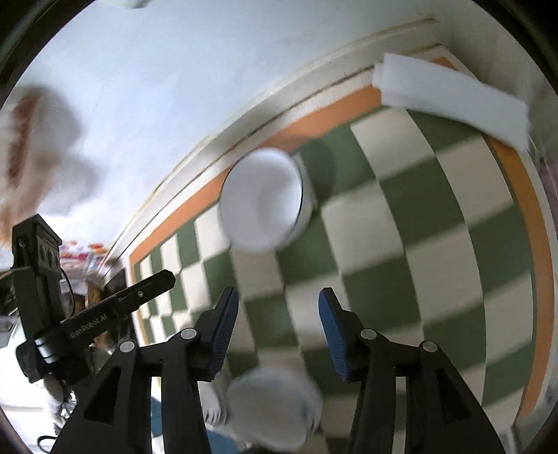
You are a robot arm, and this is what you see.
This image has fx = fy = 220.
Operator: Depth order question: does the point at 152,260 come after the point at 386,184 going away from the camera?
[1] Yes [2] No
Robot: 1
Operator: Say which is nearer to the lens: the point at 269,131 or the point at 446,147.
[1] the point at 446,147 [2] the point at 269,131
Robot: 1
Operator: Of the point at 188,315 and the point at 344,209, is the latter farther from the camera?
[1] Yes [2] No
Robot: 2
Operator: Distance of the point at 103,178 from the lens?
[1] 61 centimetres [2] 29 centimetres [3] 14 centimetres
Robot: 2
Operator: How much distance lies between the point at 386,184 and the point at 344,209, point to point?
[1] 2 centimetres [2] 5 centimetres [3] 3 centimetres
Robot: 2
Operator: Length of the straight line joining the point at 269,131 and the point at 152,260?
[1] 19 centimetres [2] 41 centimetres [3] 12 centimetres [4] 28 centimetres
Robot: 2
Operator: Now find how far the point at 188,315 is from the point at 446,147.
[1] 48 centimetres [2] 100 centimetres
Robot: 1
